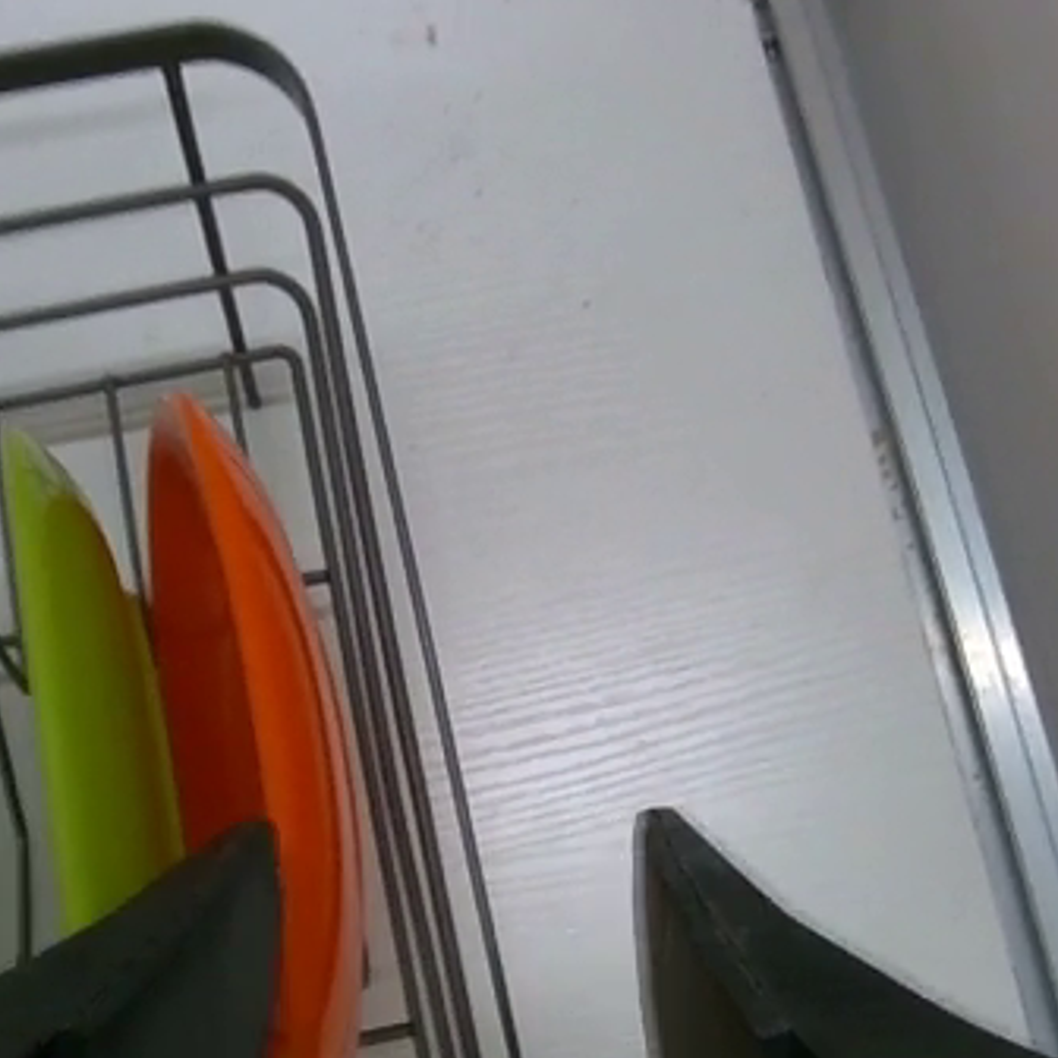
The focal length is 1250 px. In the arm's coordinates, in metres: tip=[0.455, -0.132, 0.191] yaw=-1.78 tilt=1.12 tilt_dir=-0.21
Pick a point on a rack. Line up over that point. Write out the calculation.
Rack: pixel (288, 373)
Going straight down, the gripper lands at: (480, 921)
Error right in the picture ≈ -0.051 m
Error up in the picture ≈ 0.144 m
Picture right, in the arm's axes = (cos(yaw), sin(yaw)) = (cos(-1.78), sin(-1.78)) = (-0.208, -0.978)
Picture up, in the arm's axes = (-sin(yaw), cos(yaw)) = (0.978, -0.208)
Move = error right · picture right + error up · picture up = -0.051 · (-0.208, -0.978) + 0.144 · (0.978, -0.208) = (0.151, 0.020) m
Goal = tip + move = (0.455, -0.132) + (0.151, 0.020) = (0.606, -0.112) m
Distance to move = √(0.151² + 0.020²) = 0.152 m
Already lined up (within 0.02 m)? 0.152 ≥ 0.02, so no
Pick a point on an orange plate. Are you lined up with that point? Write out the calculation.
Orange plate: pixel (253, 703)
Going straight down, the gripper lands at: (480, 921)
Error right in the picture ≈ -0.029 m
Error up in the picture ≈ 0.021 m
Picture right, in the arm's axes = (cos(yaw), sin(yaw)) = (cos(-1.78), sin(-1.78)) = (-0.208, -0.978)
Picture up, in the arm's axes = (-sin(yaw), cos(yaw)) = (0.978, -0.208)
Move = error right · picture right + error up · picture up = -0.029 · (-0.208, -0.978) + 0.021 · (0.978, -0.208) = (0.027, 0.024) m
Goal = tip + move = (0.455, -0.132) + (0.027, 0.024) = (0.482, -0.108) m
Distance to move = √(0.027² + 0.024²) = 0.036 m
Lined up (within 0.02 m)? 0.036 ≥ 0.02, so no
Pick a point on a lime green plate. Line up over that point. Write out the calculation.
Lime green plate: pixel (105, 763)
Going straight down, the gripper lands at: (480, 921)
Error right in the picture ≈ -0.050 m
Error up in the picture ≈ 0.014 m
Picture right, in the arm's axes = (cos(yaw), sin(yaw)) = (cos(-1.78), sin(-1.78)) = (-0.208, -0.978)
Picture up, in the arm's axes = (-sin(yaw), cos(yaw)) = (0.978, -0.208)
Move = error right · picture right + error up · picture up = -0.050 · (-0.208, -0.978) + 0.014 · (0.978, -0.208) = (0.024, 0.046) m
Goal = tip + move = (0.455, -0.132) + (0.024, 0.046) = (0.479, -0.086) m
Distance to move = √(0.024² + 0.046²) = 0.052 m
Already lined up (within 0.02 m)? 0.052 ≥ 0.02, so no
